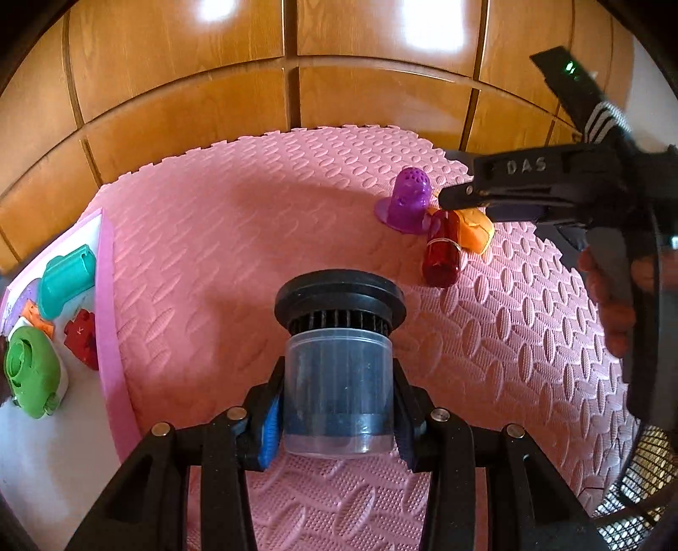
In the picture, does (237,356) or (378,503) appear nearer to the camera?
(378,503)

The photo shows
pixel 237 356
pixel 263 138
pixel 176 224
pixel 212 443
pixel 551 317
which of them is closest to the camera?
pixel 212 443

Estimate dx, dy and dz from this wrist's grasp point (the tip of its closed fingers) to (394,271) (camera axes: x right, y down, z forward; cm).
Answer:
(3.9, -5.2, 4.3)

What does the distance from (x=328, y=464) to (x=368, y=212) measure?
0.623ft

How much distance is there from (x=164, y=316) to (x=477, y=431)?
0.177 meters

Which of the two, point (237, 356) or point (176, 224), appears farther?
point (176, 224)

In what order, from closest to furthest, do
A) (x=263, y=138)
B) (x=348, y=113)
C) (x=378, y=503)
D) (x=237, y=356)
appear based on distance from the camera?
(x=378, y=503) → (x=237, y=356) → (x=263, y=138) → (x=348, y=113)

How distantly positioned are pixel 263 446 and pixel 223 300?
0.108m

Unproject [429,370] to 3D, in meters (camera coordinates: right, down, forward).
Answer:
(0.049, 0.040, 0.129)

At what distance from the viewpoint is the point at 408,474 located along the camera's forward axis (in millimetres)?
95

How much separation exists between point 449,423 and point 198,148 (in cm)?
47.0

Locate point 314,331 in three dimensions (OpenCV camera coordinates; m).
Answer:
(-0.008, 0.012, 0.089)

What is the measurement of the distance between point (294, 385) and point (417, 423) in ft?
0.141

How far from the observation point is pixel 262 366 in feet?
0.418

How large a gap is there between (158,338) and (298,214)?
145mm

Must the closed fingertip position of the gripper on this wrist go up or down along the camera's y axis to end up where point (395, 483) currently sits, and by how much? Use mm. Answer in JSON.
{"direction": "down", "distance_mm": 49}

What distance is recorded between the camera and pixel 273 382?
9.1cm

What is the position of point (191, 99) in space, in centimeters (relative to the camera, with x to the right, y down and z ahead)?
(-22.7, -30.6, 27.1)

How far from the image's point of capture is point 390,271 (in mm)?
174

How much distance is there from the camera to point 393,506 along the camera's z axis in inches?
3.34

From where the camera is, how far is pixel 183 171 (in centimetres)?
27.8

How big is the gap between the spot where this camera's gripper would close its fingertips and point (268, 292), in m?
0.063

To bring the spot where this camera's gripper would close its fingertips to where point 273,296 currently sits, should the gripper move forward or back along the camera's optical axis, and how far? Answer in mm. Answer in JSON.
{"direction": "forward", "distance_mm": 26}

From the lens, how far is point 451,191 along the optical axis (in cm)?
16.2

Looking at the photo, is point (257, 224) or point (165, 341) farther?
point (257, 224)

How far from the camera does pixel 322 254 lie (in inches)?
7.12

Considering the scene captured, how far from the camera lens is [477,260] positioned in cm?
18.6
